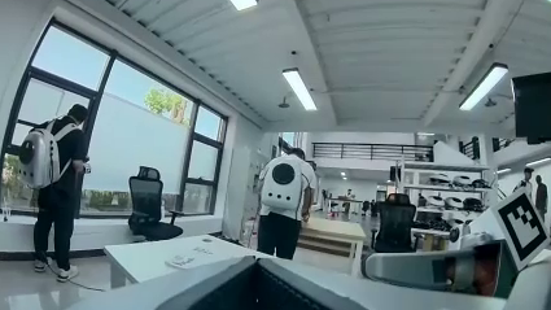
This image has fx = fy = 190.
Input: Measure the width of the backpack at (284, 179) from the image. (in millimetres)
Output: ~317 millimetres.
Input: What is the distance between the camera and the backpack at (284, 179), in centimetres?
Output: ~156.7 centimetres.
